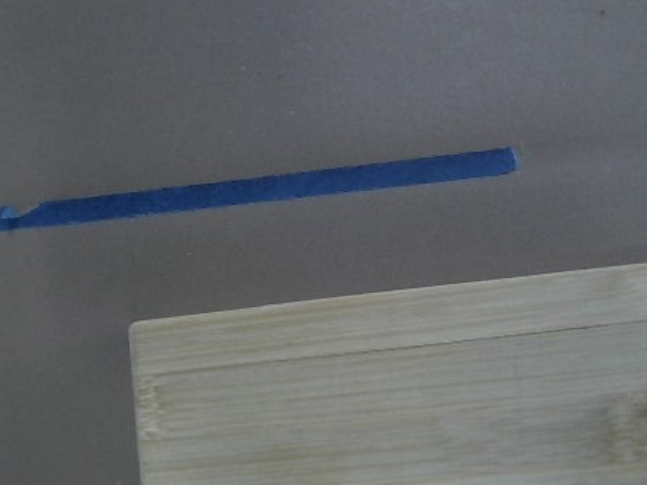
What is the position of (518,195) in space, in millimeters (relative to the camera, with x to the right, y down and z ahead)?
(73, -18, 253)

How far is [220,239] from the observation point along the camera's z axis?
26.1 cm

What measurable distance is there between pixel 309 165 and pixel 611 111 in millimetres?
115

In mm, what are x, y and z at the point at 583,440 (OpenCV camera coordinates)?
(88, 67, 227)

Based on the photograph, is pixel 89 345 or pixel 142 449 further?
pixel 89 345

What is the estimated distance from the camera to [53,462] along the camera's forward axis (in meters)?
0.26

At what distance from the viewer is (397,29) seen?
0.863 feet

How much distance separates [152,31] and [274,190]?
82 millimetres

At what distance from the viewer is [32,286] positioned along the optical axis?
0.27m

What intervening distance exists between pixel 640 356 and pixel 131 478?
0.19m

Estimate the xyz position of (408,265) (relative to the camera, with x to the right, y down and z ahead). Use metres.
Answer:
(0.032, 0.009, 0.254)

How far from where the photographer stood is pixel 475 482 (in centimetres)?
22.8

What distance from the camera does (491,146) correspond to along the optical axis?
25.6 cm

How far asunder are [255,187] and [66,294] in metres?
0.09

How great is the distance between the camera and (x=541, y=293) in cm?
23.4

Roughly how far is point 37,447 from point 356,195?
0.16 m

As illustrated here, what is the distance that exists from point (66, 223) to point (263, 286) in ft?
0.27

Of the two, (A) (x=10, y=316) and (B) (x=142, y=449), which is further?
(A) (x=10, y=316)

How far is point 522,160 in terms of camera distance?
25.5cm

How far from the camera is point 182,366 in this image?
0.24 m
